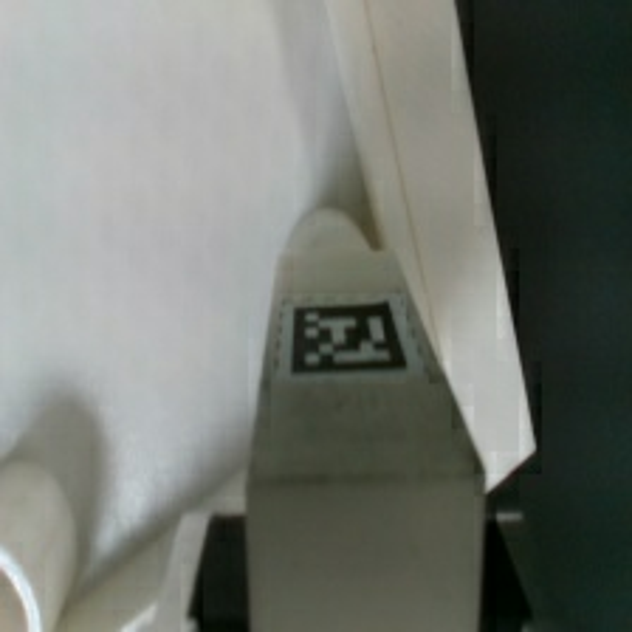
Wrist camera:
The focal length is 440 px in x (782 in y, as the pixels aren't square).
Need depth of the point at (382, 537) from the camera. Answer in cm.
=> ~5.6 cm
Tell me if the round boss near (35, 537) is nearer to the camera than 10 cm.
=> no
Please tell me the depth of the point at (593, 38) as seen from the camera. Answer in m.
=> ~0.145 m
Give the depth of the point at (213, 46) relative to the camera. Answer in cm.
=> ~13.6 cm
